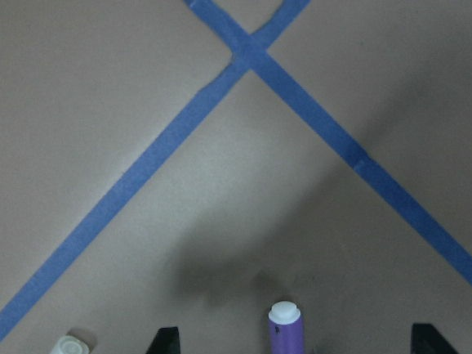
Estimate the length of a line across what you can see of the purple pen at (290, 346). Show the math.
Real span ≈ 1.5 cm
Endpoints: (271, 347), (304, 346)
Apparent span = √((304 - 271)² + (347 - 346)²) = 33 px
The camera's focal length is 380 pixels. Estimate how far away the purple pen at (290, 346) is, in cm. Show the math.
Depth = focal length × real span / apparent span = 380 × 1.5 / 33 = 17.3 cm
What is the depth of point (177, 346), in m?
0.14
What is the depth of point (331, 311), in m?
0.19
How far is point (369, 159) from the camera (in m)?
0.17
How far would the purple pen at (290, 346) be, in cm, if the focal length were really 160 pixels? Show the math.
Depth = focal length × real span / apparent span = 160 × 1.5 / 33 = 7.3 cm
